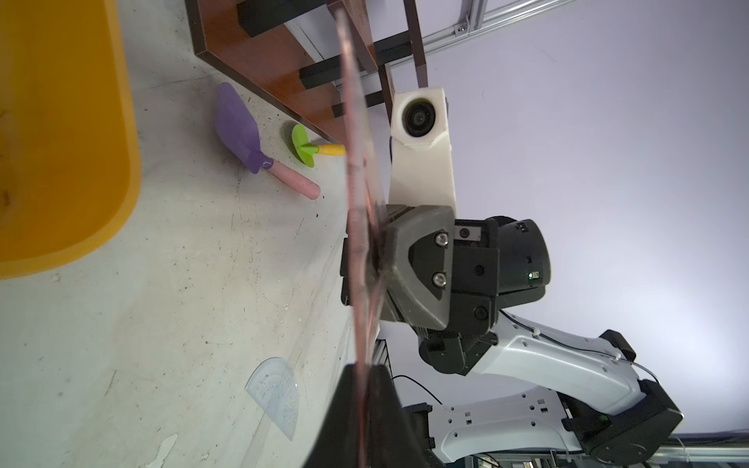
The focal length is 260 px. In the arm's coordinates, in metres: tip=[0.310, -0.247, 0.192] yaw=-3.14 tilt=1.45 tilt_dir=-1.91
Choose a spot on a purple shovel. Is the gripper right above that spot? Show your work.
Purple shovel: at (239, 130)
Going straight down, the gripper lands at: (51, 412)
Offset right in the image: about -0.006 m (as if seen from straight overhead; perspective puts the point's pixel right of the landing spot)
Offset up in the image: about 0.258 m
Image right, in the arm's axes = (cos(yaw), sin(yaw)) = (cos(-3.14), sin(-3.14)) = (-1.000, -0.002)
Image up, in the arm's axes = (-sin(yaw), cos(yaw)) = (0.002, -1.000)
Move = offset right * image right + offset up * image up = -0.006 * (-1.000, -0.002) + 0.258 * (0.002, -1.000) = (0.007, -0.258) m
Goal = tip + move = (0.310, -0.247) + (0.007, -0.258) = (0.317, -0.505) m
Length of the move = sqrt(0.007^2 + (-0.258)^2) = 0.258 m
Lined up (within 0.02 m)? 0.258 >= 0.02, so no
